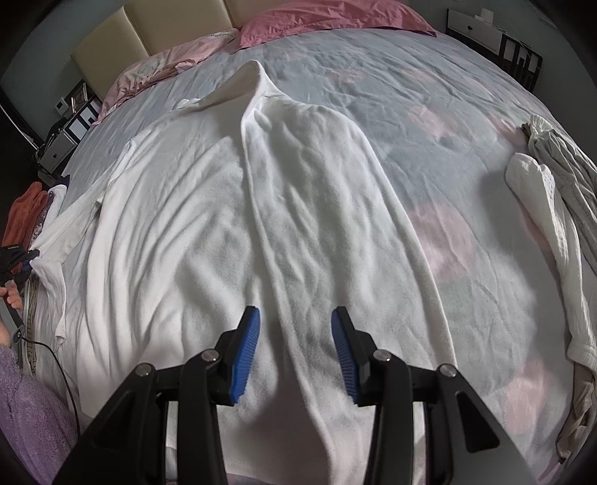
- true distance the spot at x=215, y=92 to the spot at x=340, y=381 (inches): 18.0
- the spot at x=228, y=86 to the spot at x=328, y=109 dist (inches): 8.2
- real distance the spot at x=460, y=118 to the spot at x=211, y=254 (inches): 14.4
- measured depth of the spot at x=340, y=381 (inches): 5.5
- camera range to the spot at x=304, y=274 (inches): 7.0
